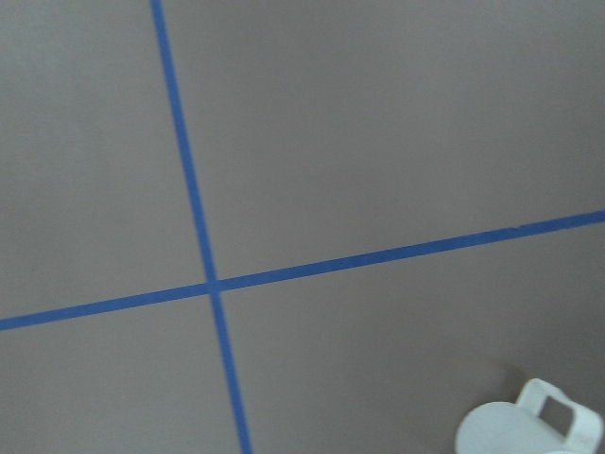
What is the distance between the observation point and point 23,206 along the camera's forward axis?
398 mm

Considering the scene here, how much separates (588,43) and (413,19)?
15.0cm

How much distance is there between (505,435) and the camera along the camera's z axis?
32.6 cm

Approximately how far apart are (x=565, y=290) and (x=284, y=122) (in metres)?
0.28

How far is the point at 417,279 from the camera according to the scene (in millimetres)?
377

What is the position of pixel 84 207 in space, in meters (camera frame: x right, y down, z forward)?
(-0.196, -0.020, 0.394)

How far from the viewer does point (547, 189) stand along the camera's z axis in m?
0.37

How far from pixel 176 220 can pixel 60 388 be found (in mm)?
184

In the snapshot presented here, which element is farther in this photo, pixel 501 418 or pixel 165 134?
pixel 165 134

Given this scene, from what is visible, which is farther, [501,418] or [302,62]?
[302,62]

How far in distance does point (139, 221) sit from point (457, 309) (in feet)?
0.94

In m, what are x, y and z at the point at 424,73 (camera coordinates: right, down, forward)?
(0.105, -0.135, 0.380)

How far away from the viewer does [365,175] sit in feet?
1.25

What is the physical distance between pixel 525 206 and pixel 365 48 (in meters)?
0.19

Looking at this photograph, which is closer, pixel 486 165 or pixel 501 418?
pixel 501 418

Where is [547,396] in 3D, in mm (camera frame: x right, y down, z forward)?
(204, 140, 366)

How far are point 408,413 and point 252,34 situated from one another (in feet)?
1.17

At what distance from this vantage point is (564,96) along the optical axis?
1.224 feet

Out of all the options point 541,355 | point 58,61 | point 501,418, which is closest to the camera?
point 501,418

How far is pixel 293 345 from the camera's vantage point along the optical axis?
38.2 centimetres

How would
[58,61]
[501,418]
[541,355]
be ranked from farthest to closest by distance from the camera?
[58,61] > [541,355] > [501,418]

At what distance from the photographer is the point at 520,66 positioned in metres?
0.38

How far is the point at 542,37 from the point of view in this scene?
0.38m
